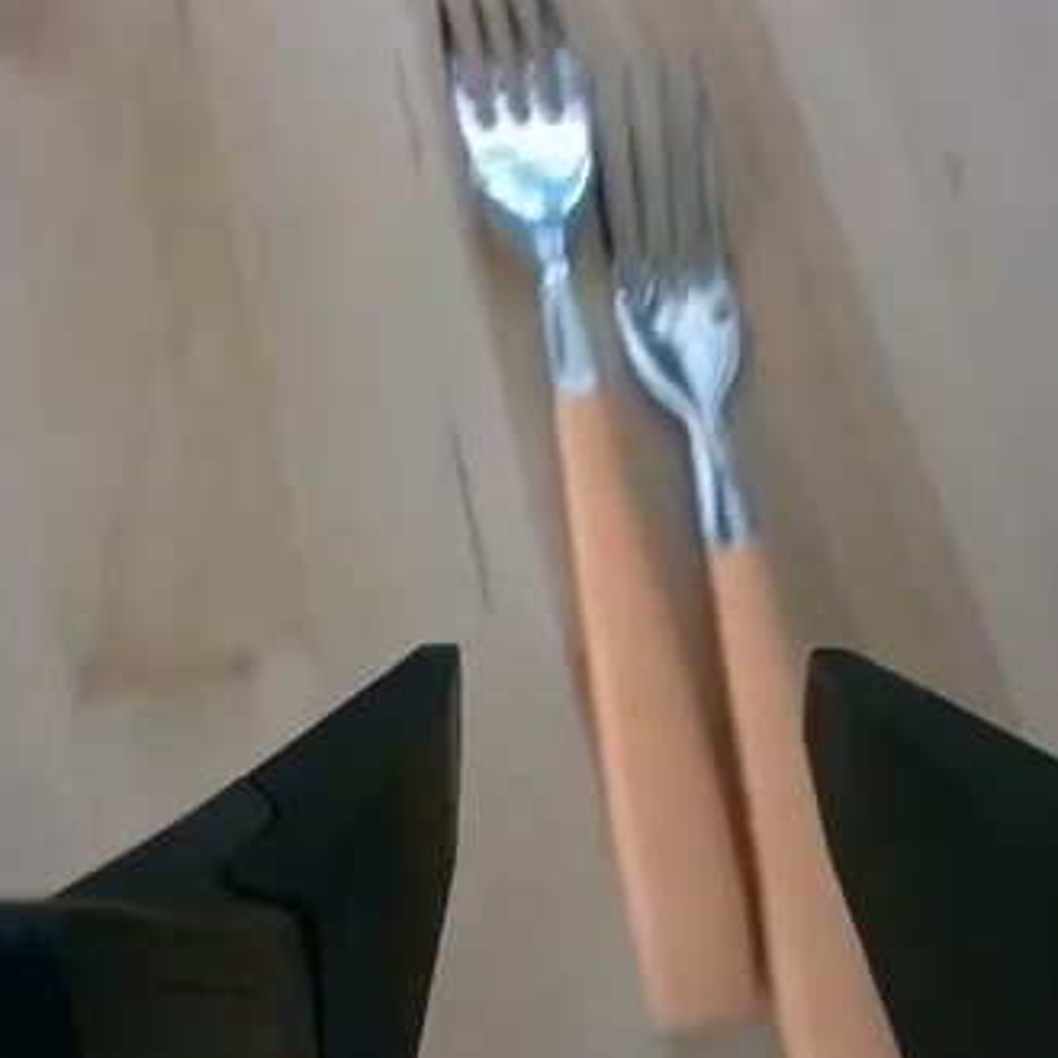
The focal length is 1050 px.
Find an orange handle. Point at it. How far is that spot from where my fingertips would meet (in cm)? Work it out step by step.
Where the fingertips would meet: at (639, 690), depth ~ 11.0 cm
Orange handle: at (667, 805), depth ~ 17.9 cm
Ahead = object depth - fingertip depth = 17.9 - 11.0 = 6.9 cm
Right of the fingertips ~ 1.1 cm
Down from the fingertips ~ 3.2 cm
Total distance = sqrt(ahead**2 + right**2 + down**2) = sqrt(6.9**2 + 1.1**2 + 3.2**2) = 7.7 cm
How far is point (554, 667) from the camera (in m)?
0.189
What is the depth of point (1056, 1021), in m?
0.064
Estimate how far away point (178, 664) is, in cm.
18.9
